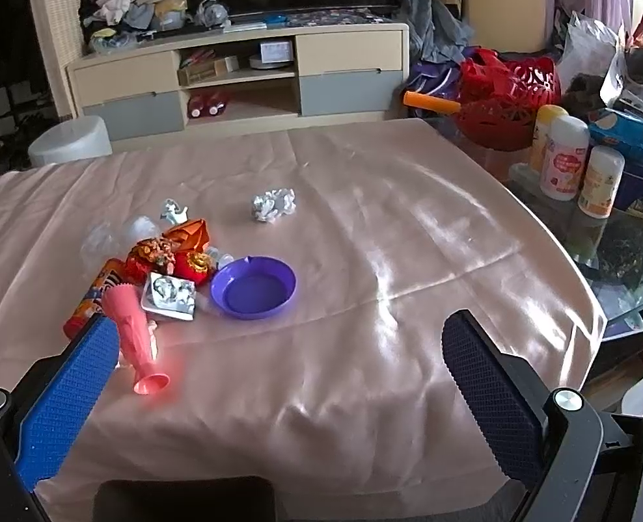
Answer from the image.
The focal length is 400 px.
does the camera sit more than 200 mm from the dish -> Yes
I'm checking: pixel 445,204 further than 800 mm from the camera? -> No
